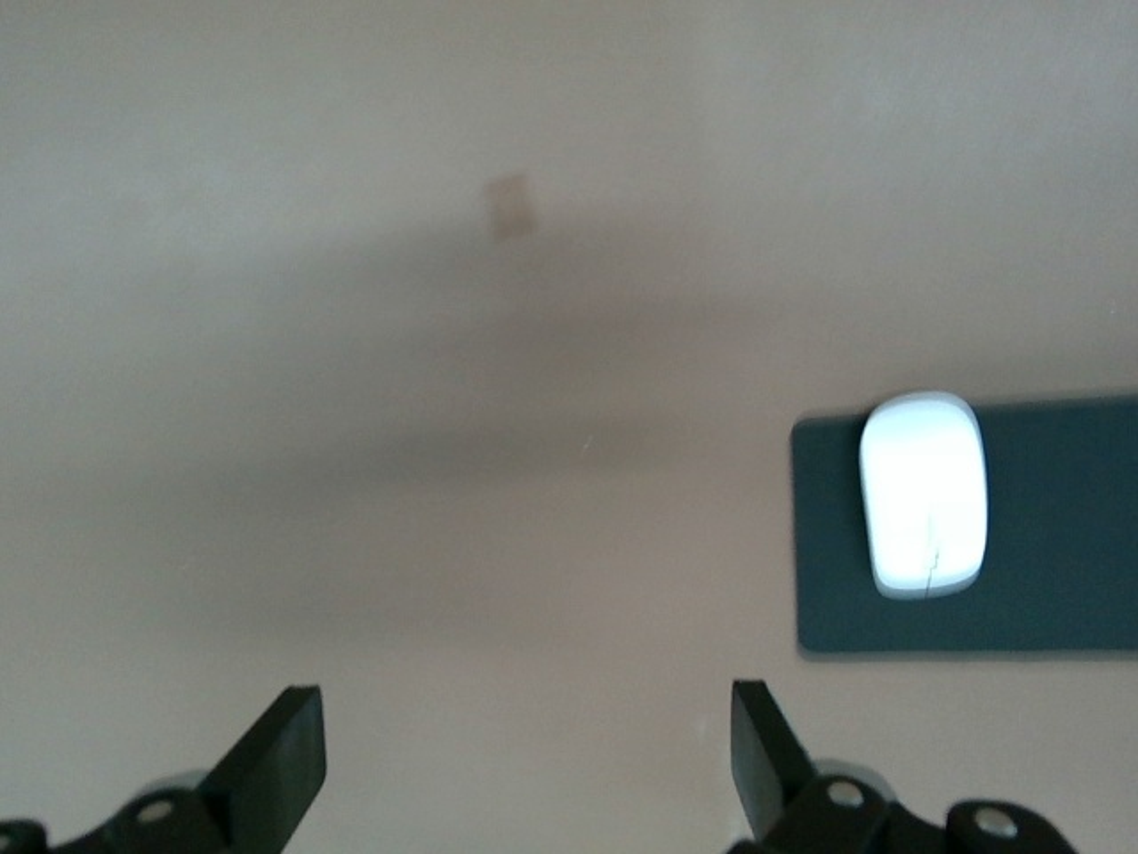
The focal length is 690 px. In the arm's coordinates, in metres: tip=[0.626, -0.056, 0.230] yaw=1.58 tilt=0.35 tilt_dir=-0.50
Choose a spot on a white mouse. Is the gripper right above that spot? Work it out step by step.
White mouse: pixel (921, 445)
Going straight down, the gripper lands at: (629, 384)
Gap right in the image: about 0.154 m
Gap up in the image: about -0.022 m
Image right, in the arm's axes = (cos(yaw), sin(yaw)) = (cos(1.58), sin(1.58)) = (-0.009, 1.000)
Image up, in the arm's axes = (-sin(yaw), cos(yaw)) = (-1.000, -0.009)
Move = gap right * image right + gap up * image up = 0.154 * (-0.009, 1.000) + (-0.022) * (-1.000, -0.009) = (0.021, 0.154) m
Goal = tip + move = (0.626, -0.056) + (0.021, 0.154) = (0.647, 0.098) m
Distance to move = sqrt(0.021^2 + 0.154^2) = 0.155 m
Lined up (within 0.02 m)? 0.155 >= 0.02, so no
